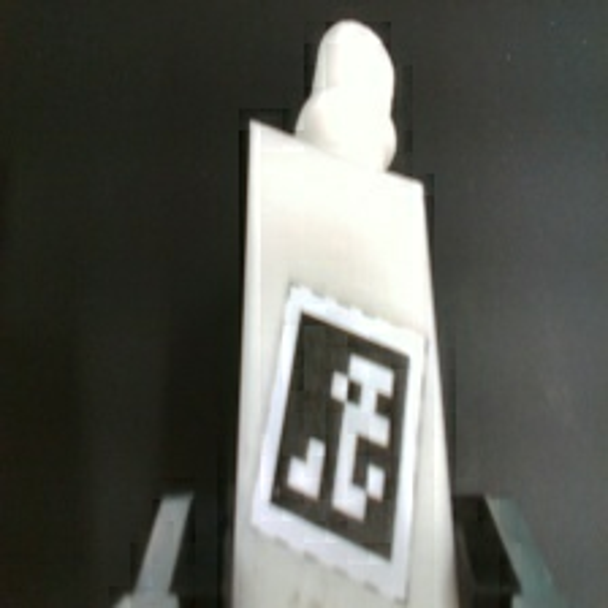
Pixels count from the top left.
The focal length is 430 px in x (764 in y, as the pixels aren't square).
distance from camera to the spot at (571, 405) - 115 mm
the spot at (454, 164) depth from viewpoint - 133 mm
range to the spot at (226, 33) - 141 mm
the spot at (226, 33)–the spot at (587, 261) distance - 118 mm
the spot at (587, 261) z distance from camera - 127 mm
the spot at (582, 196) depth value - 133 mm
